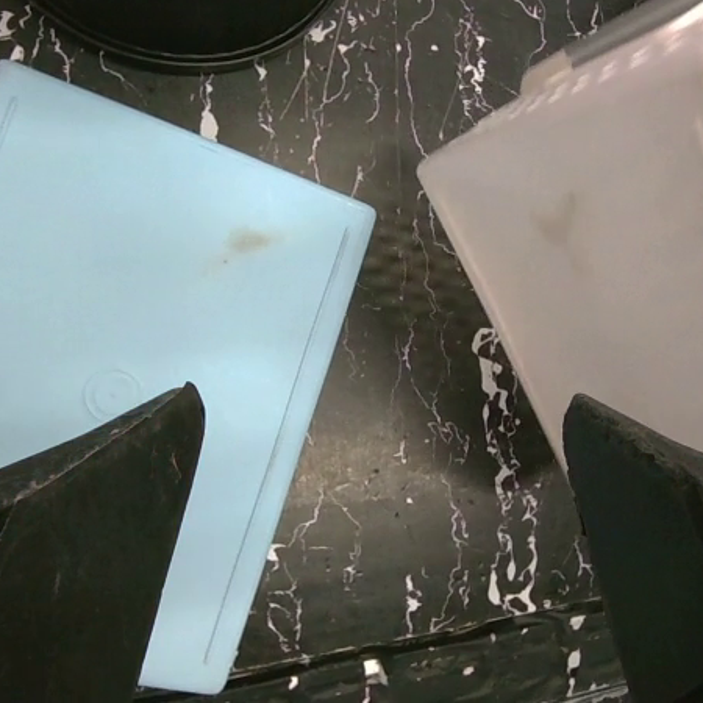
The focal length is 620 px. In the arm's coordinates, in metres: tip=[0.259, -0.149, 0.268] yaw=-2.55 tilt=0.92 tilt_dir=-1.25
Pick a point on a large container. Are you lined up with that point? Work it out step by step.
Large container: pixel (167, 11)
Going straight down, the gripper lands at: (274, 370)
Gap right in the image: about -0.053 m
Gap up in the image: about 0.194 m
Image right, in the arm's axes = (cos(yaw), sin(yaw)) = (cos(-2.55), sin(-2.55)) = (-0.830, -0.558)
Image up, in the arm's axes = (-sin(yaw), cos(yaw)) = (0.558, -0.830)
Move = gap right * image right + gap up * image up = -0.053 * (-0.830, -0.558) + 0.194 * (0.558, -0.830) = (0.152, -0.131) m
Target = tip + move = (0.259, -0.149) + (0.152, -0.131) = (0.411, -0.280) m
Length of the move = sqrt(0.152^2 + (-0.131)^2) = 0.201 m
Lined up (within 0.02 m)? 0.201 >= 0.02, so no
